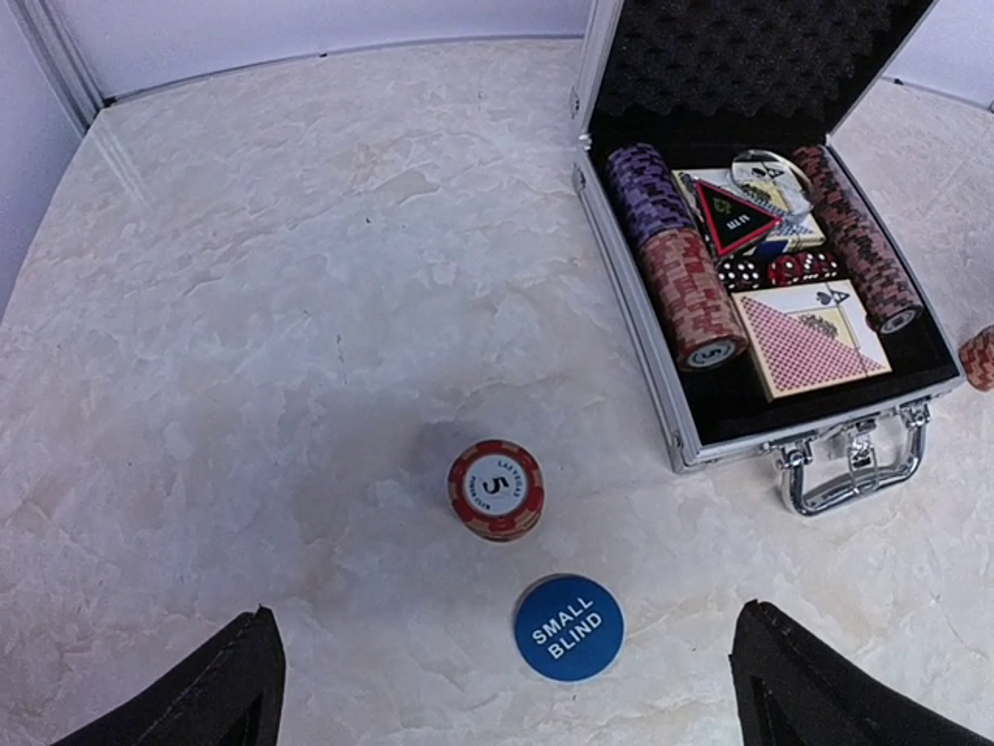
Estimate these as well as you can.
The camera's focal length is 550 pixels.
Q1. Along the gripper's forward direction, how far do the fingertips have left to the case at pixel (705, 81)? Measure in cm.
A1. Around 27.0cm.

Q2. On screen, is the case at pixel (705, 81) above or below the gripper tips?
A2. Above.

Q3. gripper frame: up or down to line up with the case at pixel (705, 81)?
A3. Up.

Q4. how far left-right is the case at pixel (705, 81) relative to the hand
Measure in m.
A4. 0.126m right.

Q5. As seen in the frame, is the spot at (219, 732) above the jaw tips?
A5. No.

